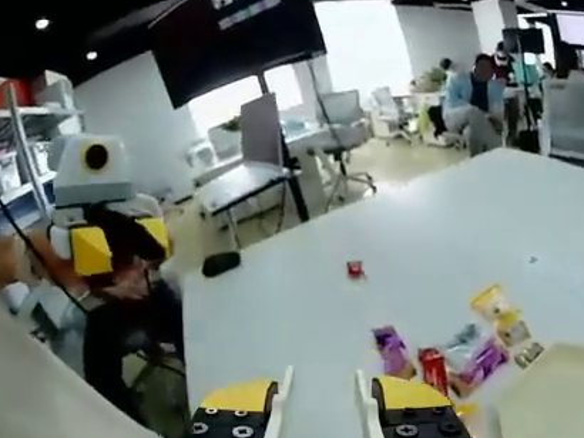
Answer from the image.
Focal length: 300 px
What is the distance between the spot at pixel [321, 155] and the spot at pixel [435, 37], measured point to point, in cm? Roughly 449 centimetres
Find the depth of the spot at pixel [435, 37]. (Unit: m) Roughly 4.54 metres
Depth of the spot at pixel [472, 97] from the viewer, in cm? Roughly 208 centimetres
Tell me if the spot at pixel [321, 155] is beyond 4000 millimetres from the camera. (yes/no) No
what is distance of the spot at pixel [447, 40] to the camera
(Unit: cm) Roughly 459 centimetres
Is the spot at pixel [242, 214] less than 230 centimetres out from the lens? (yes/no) No
